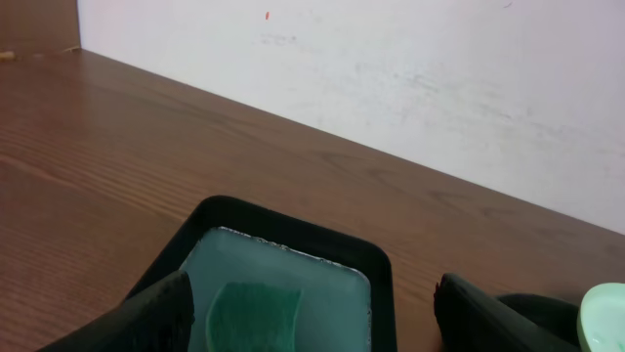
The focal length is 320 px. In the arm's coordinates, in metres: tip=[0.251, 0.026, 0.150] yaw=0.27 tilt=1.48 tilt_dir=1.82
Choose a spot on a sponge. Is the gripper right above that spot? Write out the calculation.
Sponge: pixel (252, 315)
Going straight down, the gripper lands: below the picture
Error right in the picture: about -0.005 m
Error up in the picture: about 0.079 m
Picture right, in the arm's axes = (cos(yaw), sin(yaw)) = (cos(0.27), sin(0.27)) = (0.964, 0.267)
Picture up, in the arm's axes = (-sin(yaw), cos(yaw)) = (-0.267, 0.964)
Move = error right * picture right + error up * picture up = -0.005 * (0.964, 0.267) + 0.079 * (-0.267, 0.964) = (-0.026, 0.075) m
Goal = tip + move = (0.251, 0.026) + (-0.026, 0.075) = (0.225, 0.101) m
Distance to move = sqrt((-0.026)^2 + 0.075^2) = 0.079 m
Lined up (within 0.02 m)? 0.079 >= 0.02, so no
